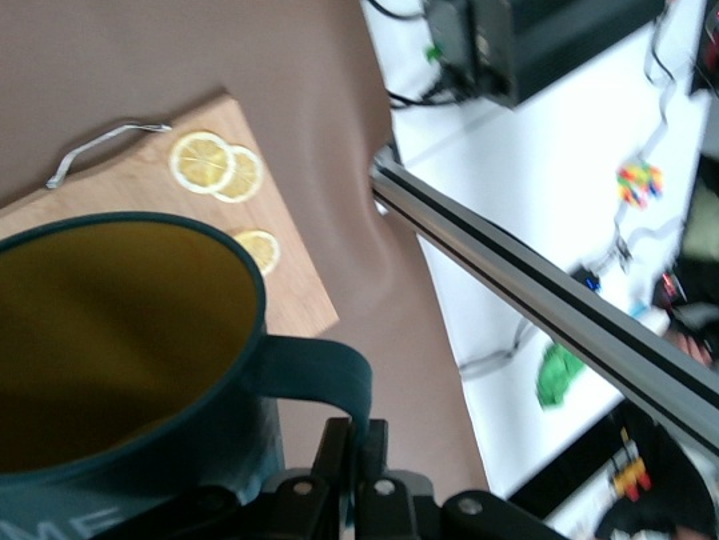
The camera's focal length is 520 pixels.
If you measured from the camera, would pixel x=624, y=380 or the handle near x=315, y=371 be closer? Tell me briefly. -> That would be the handle near x=315, y=371.
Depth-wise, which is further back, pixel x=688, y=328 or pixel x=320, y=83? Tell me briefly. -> Pixel x=688, y=328, I'd say.
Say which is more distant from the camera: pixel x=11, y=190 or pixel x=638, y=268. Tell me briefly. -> Pixel x=638, y=268 is farther.
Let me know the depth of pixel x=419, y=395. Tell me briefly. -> That's 940 millimetres.
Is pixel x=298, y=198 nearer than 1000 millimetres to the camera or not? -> Yes
